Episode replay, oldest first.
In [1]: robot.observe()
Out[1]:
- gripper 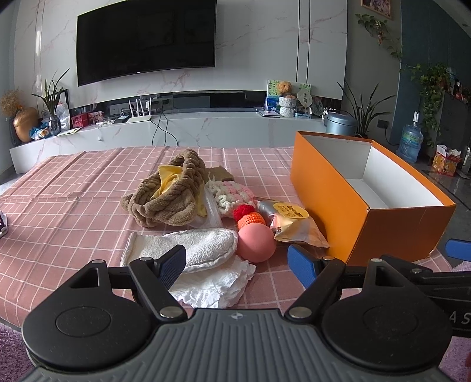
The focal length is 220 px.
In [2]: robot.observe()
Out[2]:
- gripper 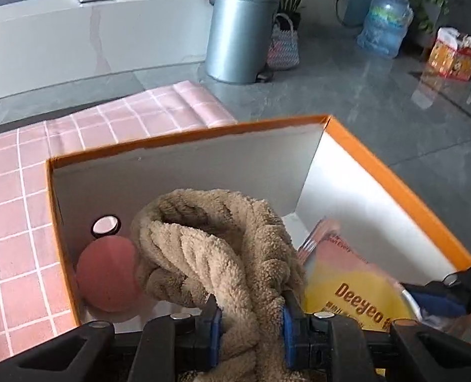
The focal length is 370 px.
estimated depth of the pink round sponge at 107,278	24 cm
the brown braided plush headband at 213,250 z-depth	14 cm
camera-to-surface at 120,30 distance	129 cm
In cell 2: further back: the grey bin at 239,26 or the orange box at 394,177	the grey bin
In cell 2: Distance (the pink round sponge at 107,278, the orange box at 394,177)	21 cm
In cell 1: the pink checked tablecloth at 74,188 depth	46 cm
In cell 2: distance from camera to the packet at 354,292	19 cm
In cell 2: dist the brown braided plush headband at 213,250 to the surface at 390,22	235 cm
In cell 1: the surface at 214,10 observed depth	122 cm
